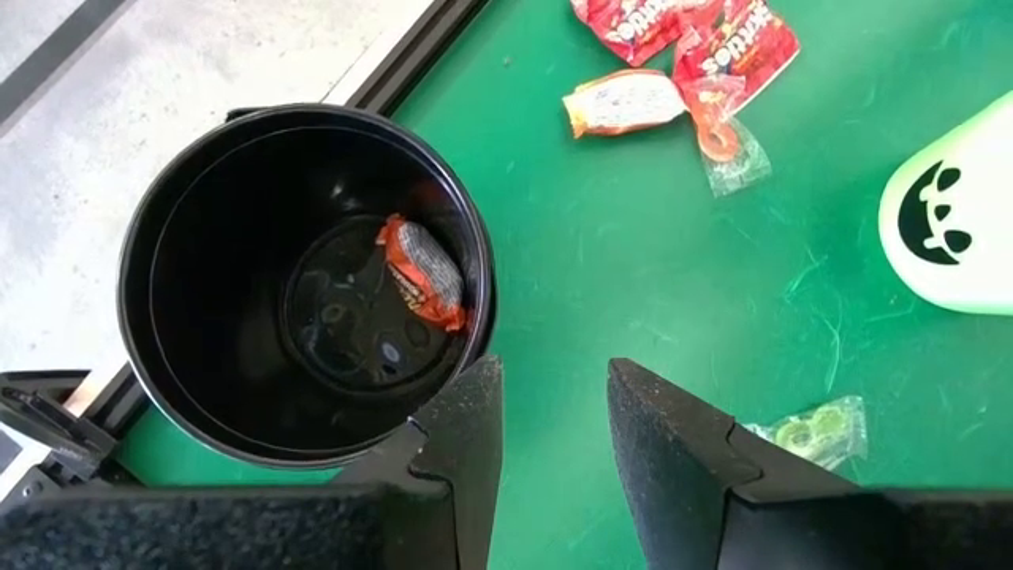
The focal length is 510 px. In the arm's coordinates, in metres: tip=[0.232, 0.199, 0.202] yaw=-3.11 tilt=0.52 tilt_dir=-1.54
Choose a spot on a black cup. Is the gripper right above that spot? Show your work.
Black cup: at (174, 238)
Going straight down, the gripper lands at: (530, 379)
Gap right in the picture ≈ -0.156 m
Gap up in the picture ≈ 0.061 m
Picture right, in the arm's axes = (cos(yaw), sin(yaw)) = (cos(-3.11), sin(-3.11)) = (-1.000, -0.032)
Picture up, in the arm's axes = (-sin(yaw), cos(yaw)) = (0.032, -1.000)
Move = gap right × picture right + gap up × picture up = -0.156 × (-1.000, -0.032) + 0.061 × (0.032, -1.000) = (0.158, -0.056) m
Target = tip + move = (0.232, 0.199) + (0.158, -0.056) = (0.390, 0.143) m
Length of the move = √(0.158² + (-0.056)²) = 0.168 m
Lined up (within 0.02 m)? 0.168 ≥ 0.02, so no
